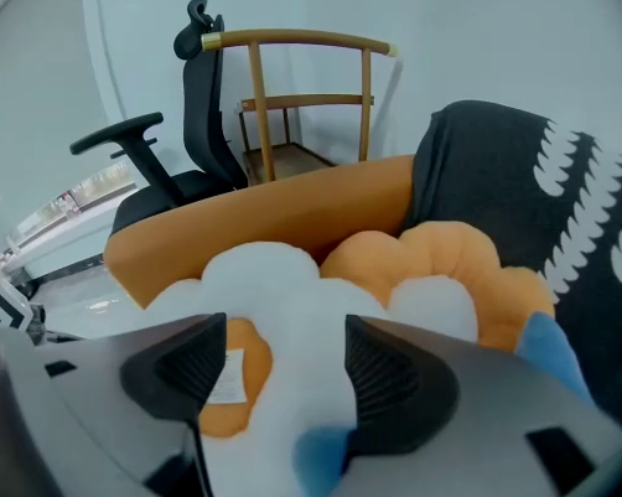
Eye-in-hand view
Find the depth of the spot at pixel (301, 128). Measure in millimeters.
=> 842 millimeters
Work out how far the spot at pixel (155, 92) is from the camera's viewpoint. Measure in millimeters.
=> 537 millimeters
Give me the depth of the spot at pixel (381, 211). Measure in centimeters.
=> 29 centimeters
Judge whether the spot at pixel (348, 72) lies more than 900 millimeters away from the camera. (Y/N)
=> N
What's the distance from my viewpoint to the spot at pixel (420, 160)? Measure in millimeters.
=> 274 millimeters
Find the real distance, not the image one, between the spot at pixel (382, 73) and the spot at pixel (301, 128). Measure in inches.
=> 22 inches
